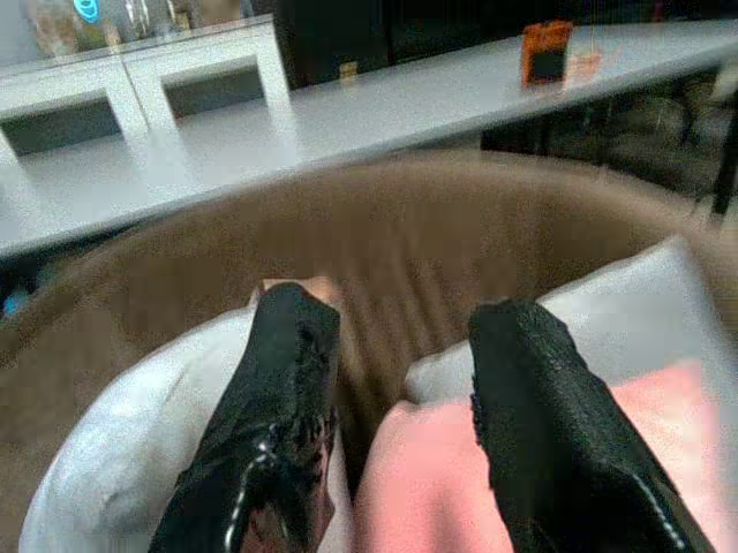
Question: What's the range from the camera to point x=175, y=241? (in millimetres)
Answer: 503 mm

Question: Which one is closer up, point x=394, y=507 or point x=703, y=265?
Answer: point x=394, y=507

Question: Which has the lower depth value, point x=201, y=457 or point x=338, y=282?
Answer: point x=201, y=457

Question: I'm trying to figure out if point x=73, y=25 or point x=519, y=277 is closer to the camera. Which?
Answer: point x=519, y=277

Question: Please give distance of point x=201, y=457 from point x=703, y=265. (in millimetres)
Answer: 466 mm

